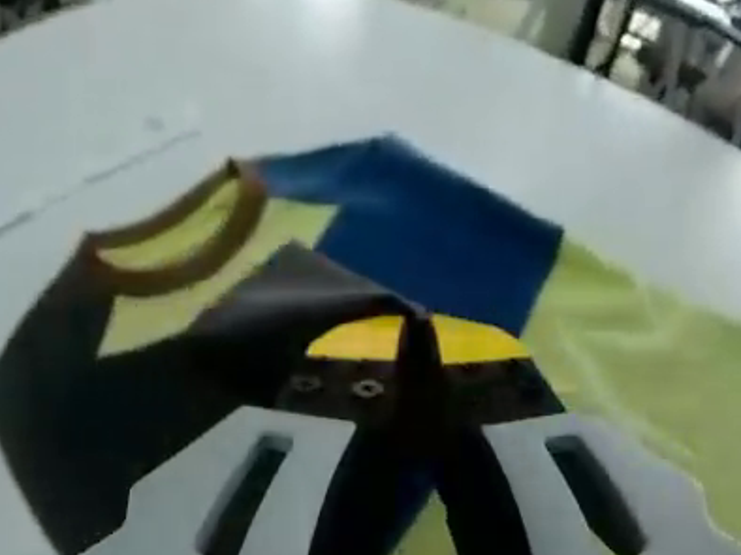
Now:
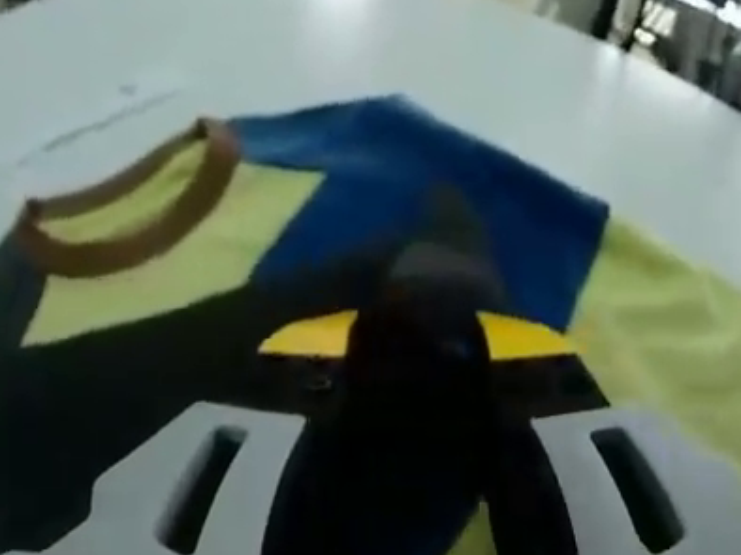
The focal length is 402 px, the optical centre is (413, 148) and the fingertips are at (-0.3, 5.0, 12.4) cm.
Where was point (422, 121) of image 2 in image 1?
[417, 162]
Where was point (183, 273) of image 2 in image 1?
[228, 293]
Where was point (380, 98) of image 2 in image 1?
[380, 139]
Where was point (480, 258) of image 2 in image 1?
[456, 278]
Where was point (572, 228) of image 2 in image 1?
[533, 249]
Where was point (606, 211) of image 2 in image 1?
[561, 234]
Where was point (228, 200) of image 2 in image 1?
[261, 230]
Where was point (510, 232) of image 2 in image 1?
[484, 253]
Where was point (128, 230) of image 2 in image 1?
[180, 257]
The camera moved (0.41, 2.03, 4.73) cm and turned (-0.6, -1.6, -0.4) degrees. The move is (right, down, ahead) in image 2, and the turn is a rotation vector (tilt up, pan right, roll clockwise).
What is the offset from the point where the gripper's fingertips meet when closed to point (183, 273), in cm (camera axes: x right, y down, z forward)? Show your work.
Same point in image 1: (228, 293)
Lens distortion: too large to triangulate
Depth by eye ≈ 13.5 cm
Right of the camera ≈ -9.2 cm
Down from the camera ≈ 5.0 cm
From the fingertips = (right, down, depth) - fingertips = (-9.2, 5.0, 13.5) - (-0.3, 5.0, 12.4) = (-8.9, 0.0, 1.1) cm
Between the fingers? no
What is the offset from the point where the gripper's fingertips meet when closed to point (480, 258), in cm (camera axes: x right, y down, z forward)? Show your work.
Same point in image 1: (456, 278)
Lens distortion: too large to triangulate
Depth by eye ≈ 15.6 cm
Right of the camera ≈ 2.7 cm
Down from the camera ≈ 4.4 cm
From the fingertips = (right, down, depth) - fingertips = (2.7, 4.4, 15.6) - (-0.3, 5.0, 12.4) = (3.0, -0.6, 3.2) cm
Between the fingers? no
